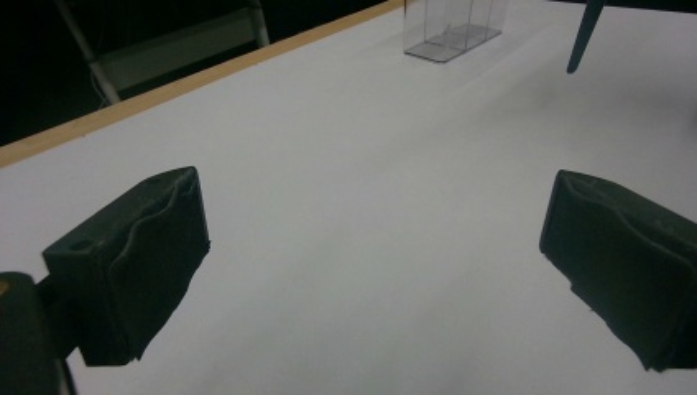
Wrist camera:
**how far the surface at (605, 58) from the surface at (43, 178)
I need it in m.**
0.546 m.

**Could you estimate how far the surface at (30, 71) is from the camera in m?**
1.501 m.

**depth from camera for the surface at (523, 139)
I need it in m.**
0.276 m.

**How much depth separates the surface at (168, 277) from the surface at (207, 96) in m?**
0.308 m.

